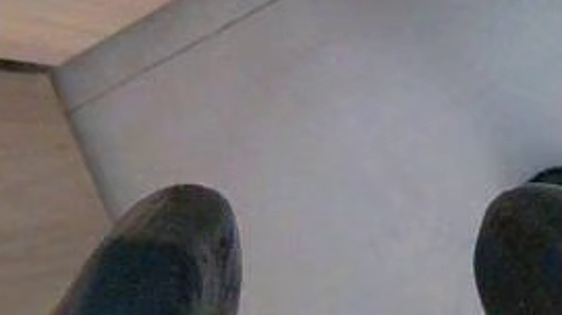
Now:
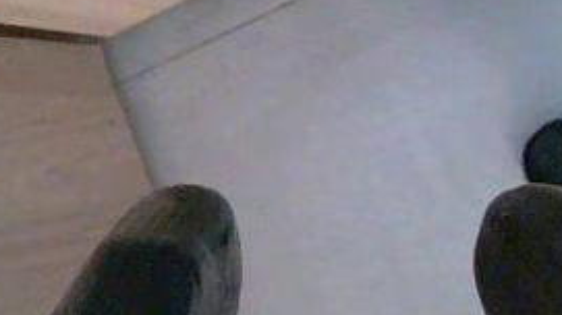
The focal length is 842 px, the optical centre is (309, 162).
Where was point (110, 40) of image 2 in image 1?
[58, 69]
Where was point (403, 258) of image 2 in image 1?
[356, 264]
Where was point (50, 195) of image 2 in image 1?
[0, 216]
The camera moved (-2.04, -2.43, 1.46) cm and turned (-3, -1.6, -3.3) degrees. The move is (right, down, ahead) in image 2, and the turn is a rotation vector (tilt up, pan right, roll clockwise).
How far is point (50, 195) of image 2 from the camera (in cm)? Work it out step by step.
Same point in image 1: (0, 216)
Lens distortion: small
Without the rotation = (0, 216) rotated by (3, 1.6, 3.3) degrees = (26, 155)
Disparity in y = 155 − 195 = -40 px
Pixels from centre = 155 − 162 = -7 px
Depth = (focal length × move down − pixels from centre × move ahead) ÷ disparity = (842 × (-2.43) − (-7) × 1.46) ÷ (-40) = (-2046.06 − (-10.22)) ÷ (-40) = -2035.84 ÷ (-40) = 50.9 cm
